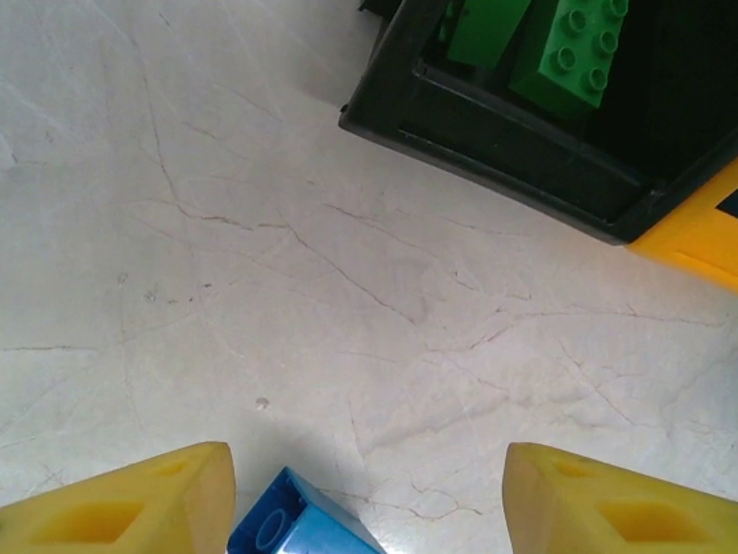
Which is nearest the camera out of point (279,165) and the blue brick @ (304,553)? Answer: the blue brick @ (304,553)
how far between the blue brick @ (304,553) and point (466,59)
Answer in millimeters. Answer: about 177 millimeters
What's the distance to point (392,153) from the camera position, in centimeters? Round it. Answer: about 19 centimeters
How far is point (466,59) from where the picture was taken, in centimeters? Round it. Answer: about 20 centimeters
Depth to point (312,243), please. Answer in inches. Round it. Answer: about 7 inches
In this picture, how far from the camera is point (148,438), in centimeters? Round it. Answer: about 16 centimeters
